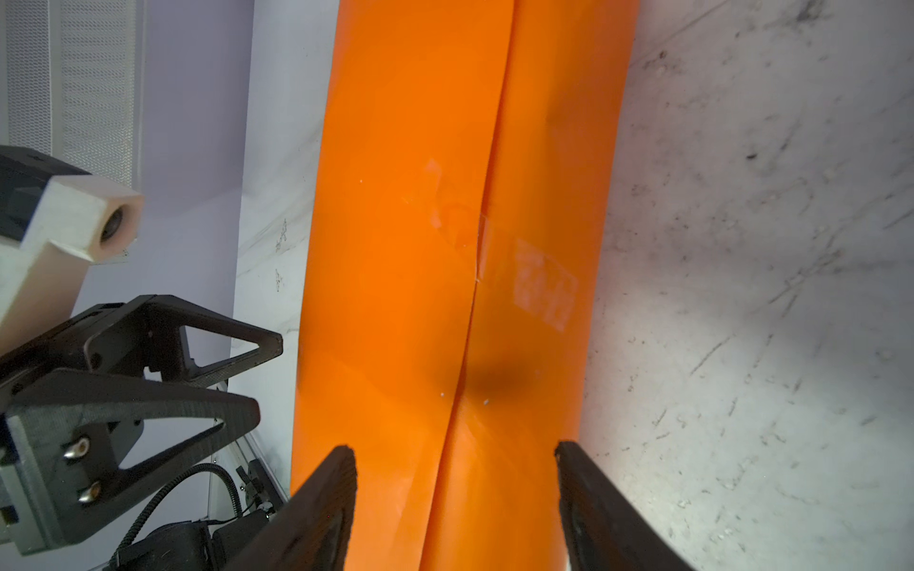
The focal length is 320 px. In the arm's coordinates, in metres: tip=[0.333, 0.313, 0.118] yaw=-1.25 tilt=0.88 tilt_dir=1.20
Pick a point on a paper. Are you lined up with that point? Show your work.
Paper: pixel (455, 447)
Spot straight below the gripper: (499, 431)
Error right in the picture ≈ -0.014 m
Error up in the picture ≈ -0.008 m
Picture right, in the arm's axes = (cos(yaw), sin(yaw)) = (cos(-1.25), sin(-1.25)) = (0.315, -0.949)
Picture up, in the arm's axes = (-sin(yaw), cos(yaw)) = (0.949, 0.315)
Move = error right × picture right + error up × picture up = -0.014 × (0.315, -0.949) + (-0.008) × (0.949, 0.315) = (-0.012, 0.011) m
Goal = tip + move = (0.333, 0.313) + (-0.012, 0.011) = (0.321, 0.324) m
Distance to move = √((-0.012)² + 0.011²) = 0.016 m
Lined up (within 0.02 m)? 0.016 < 0.02, so yes
